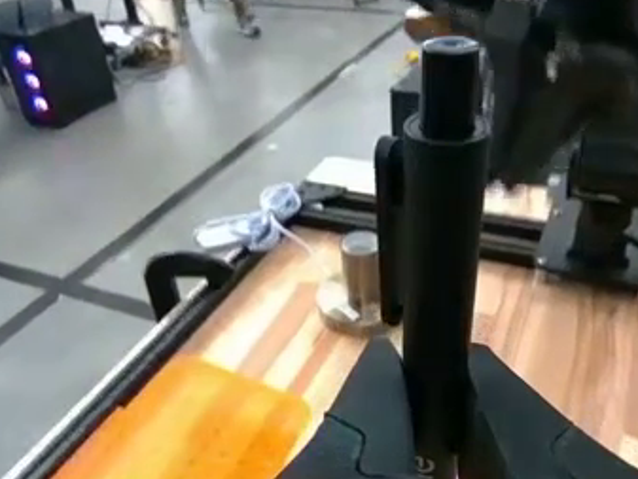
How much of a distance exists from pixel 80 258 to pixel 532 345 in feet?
6.959

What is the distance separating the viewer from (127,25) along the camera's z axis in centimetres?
432.2

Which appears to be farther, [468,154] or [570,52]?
[570,52]

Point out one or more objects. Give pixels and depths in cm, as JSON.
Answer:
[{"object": "black pen", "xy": [443, 211], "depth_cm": 7.8}]

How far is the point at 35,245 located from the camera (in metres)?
2.493

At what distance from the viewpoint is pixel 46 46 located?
336.7cm

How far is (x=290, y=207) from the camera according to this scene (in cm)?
76.0

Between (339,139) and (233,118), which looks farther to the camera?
(233,118)

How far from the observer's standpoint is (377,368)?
9.2 centimetres

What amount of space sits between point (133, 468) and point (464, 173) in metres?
0.466

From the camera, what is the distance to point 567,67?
276mm

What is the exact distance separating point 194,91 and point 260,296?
10.984ft

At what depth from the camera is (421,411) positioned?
9.2 centimetres

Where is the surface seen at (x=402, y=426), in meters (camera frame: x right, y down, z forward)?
(0.010, 0.022, 0.072)

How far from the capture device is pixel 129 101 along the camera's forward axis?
3768mm

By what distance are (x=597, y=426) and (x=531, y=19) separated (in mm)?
346

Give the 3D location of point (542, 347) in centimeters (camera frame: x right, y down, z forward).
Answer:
(21.3, 10.3, 55.9)

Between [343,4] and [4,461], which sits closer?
[4,461]
